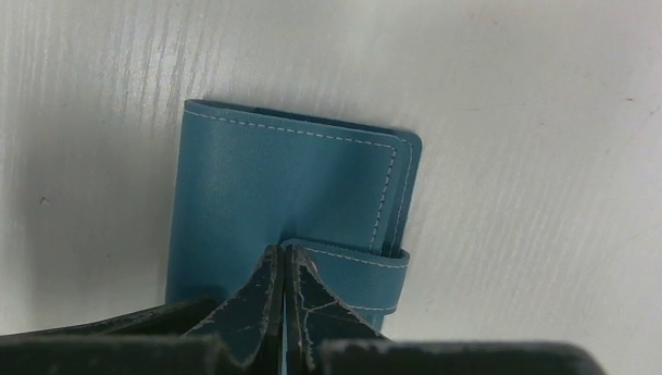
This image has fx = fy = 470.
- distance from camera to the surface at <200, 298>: 15.6 cm.
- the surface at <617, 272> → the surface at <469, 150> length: 7.2 cm.
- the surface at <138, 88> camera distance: 15.6 cm.
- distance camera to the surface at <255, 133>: 15.1 cm.
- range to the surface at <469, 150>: 16.4 cm.
